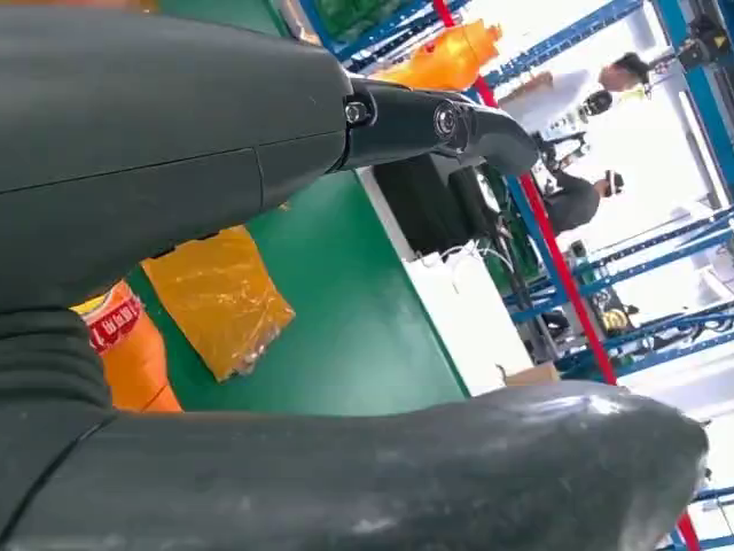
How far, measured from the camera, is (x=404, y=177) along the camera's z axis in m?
0.812

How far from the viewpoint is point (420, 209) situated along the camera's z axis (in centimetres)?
81.9

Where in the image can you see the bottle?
(127,357)

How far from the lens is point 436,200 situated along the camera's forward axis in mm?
816

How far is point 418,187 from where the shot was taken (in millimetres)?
812

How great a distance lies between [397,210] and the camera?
2.730 feet
